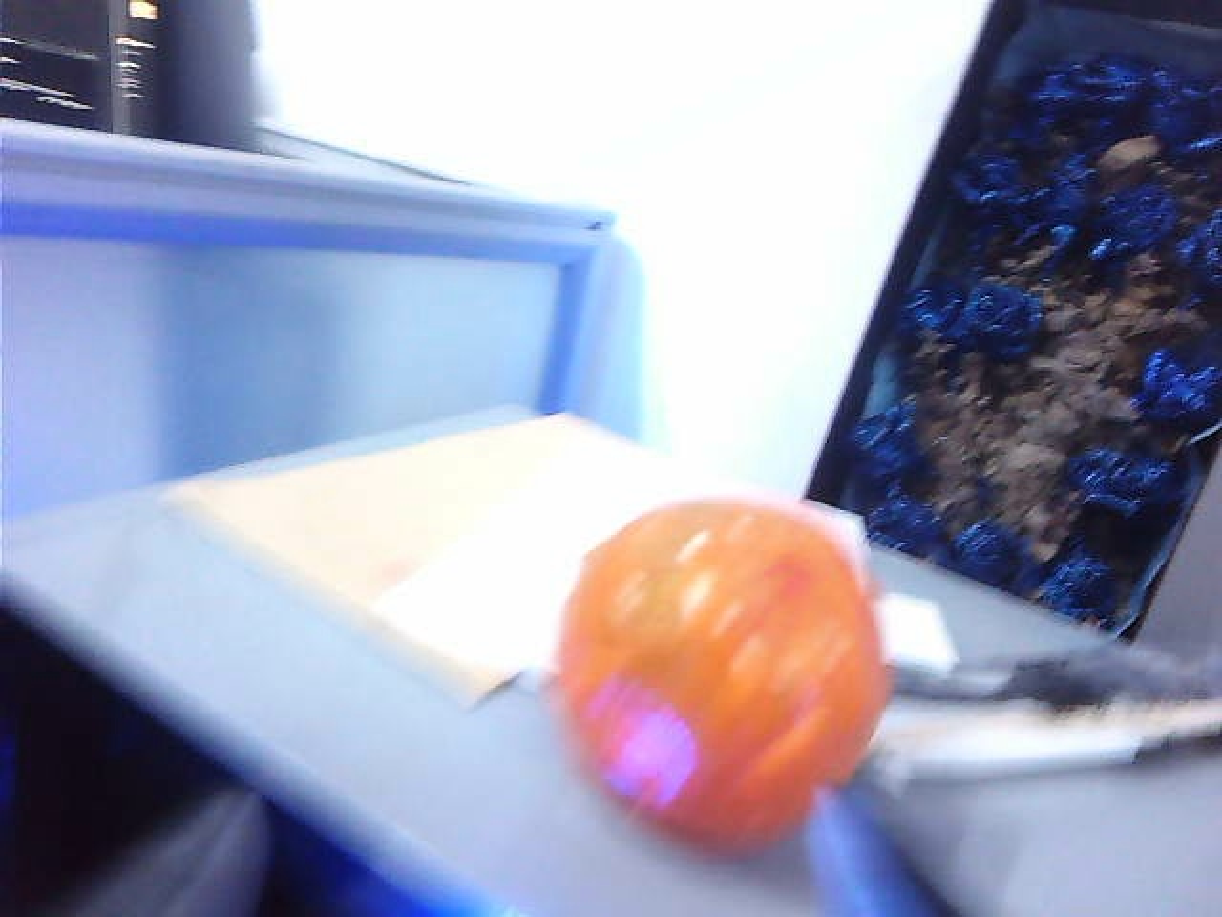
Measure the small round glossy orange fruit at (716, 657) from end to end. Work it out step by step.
Real size ≈ 7.4 cm
Edges: (625, 527), (815, 798)
Apparent size = √((815 − 625)² + (798 − 527)²) = 331 px
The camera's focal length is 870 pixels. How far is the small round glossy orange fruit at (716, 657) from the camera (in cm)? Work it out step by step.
Distance = focal length × real size ÷ apparent size = 870 × 7.4 ÷ 331 = 19.5 cm
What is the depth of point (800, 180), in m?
0.726
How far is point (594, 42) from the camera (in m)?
0.811
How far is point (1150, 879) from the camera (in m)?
0.225
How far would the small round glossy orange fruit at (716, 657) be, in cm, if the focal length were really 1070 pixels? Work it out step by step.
Distance = focal length × real size ÷ apparent size = 1070 × 7.4 ÷ 331 = 23.9 cm
